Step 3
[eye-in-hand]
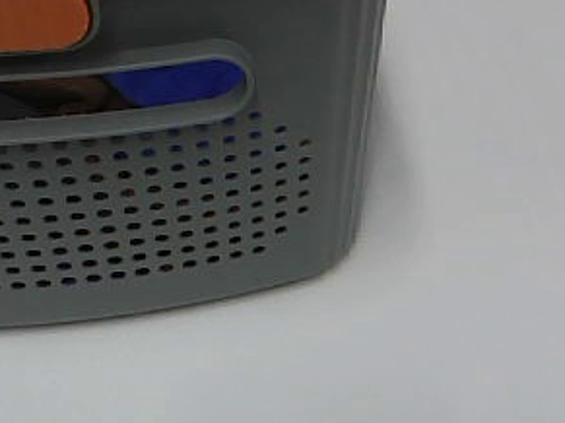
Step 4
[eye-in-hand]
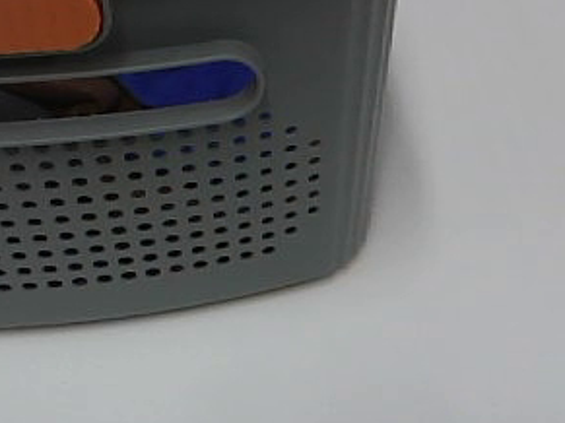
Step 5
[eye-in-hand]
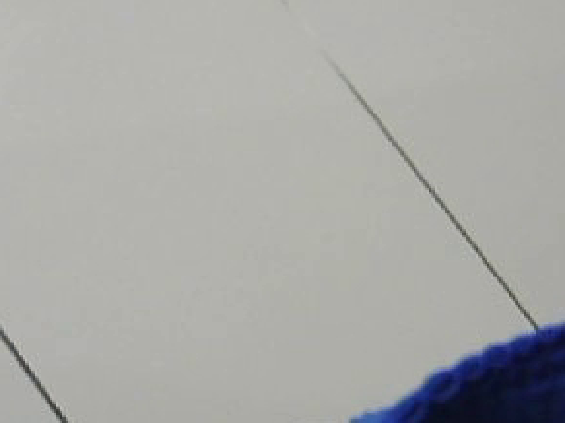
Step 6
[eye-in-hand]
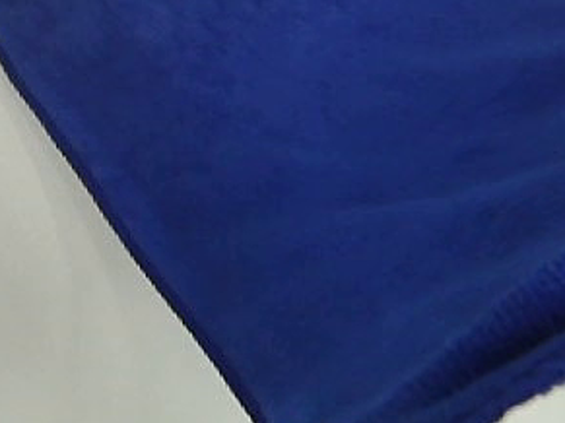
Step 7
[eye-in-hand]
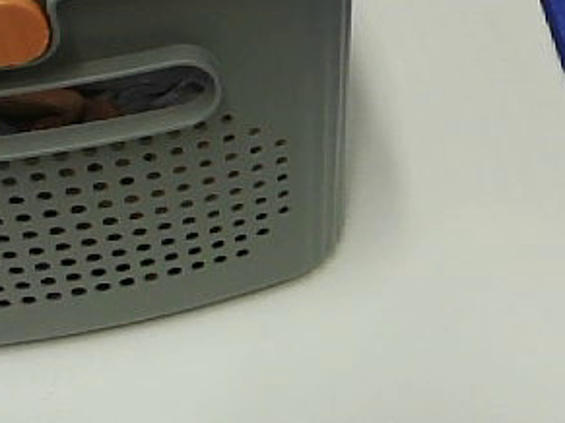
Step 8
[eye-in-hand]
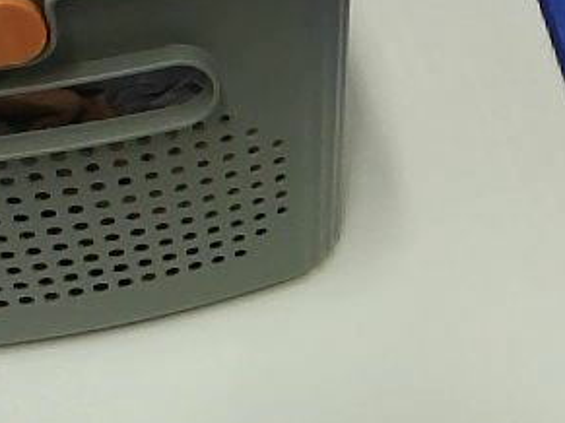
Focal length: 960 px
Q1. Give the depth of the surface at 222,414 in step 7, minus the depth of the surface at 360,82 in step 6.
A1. -6.5 cm.

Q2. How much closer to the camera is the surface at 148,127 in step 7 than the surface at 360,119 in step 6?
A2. 11.1 cm.

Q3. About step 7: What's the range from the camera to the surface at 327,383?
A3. 42.3 cm.

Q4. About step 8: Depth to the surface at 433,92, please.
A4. 55.5 cm.

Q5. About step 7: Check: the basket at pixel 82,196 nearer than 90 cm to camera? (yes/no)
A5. Yes.

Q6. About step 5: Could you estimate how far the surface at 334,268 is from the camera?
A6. 92.6 cm.

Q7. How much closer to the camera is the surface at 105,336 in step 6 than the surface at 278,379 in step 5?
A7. 45.6 cm.

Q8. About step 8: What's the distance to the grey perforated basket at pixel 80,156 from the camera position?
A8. 36.2 cm.

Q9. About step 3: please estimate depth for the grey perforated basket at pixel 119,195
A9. 38.5 cm.

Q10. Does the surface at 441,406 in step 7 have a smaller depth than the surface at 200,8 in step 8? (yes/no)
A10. No.

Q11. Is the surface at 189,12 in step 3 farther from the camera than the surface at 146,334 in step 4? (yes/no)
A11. No.

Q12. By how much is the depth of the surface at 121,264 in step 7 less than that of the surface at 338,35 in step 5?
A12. 55.1 cm.

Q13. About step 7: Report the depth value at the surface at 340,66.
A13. 38.0 cm.

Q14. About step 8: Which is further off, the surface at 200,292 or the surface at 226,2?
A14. The surface at 200,292.

